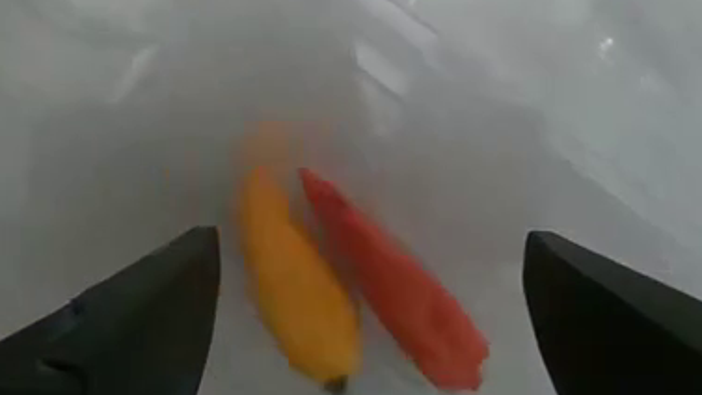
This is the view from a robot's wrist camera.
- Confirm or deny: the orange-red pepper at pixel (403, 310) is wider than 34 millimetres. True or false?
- false
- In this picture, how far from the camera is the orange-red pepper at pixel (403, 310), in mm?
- 121 millimetres
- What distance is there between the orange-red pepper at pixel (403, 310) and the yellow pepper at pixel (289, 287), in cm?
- 2.5 centimetres
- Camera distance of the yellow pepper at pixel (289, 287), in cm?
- 11.2 centimetres
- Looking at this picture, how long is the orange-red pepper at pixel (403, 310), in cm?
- 6.0 centimetres
